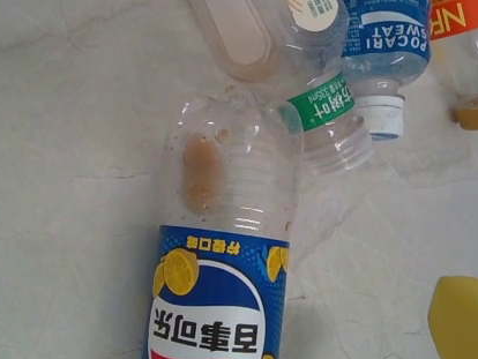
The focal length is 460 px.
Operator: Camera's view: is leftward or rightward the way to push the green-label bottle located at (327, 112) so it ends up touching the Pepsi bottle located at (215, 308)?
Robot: Leftward.
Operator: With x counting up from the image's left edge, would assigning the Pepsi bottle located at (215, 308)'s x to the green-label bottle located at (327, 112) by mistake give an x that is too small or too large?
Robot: Too small.
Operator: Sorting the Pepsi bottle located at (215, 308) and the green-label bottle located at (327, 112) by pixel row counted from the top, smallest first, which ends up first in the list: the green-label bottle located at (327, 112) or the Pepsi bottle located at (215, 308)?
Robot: The green-label bottle.
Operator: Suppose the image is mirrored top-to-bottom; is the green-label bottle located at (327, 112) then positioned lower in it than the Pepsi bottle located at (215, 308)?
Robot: Yes.
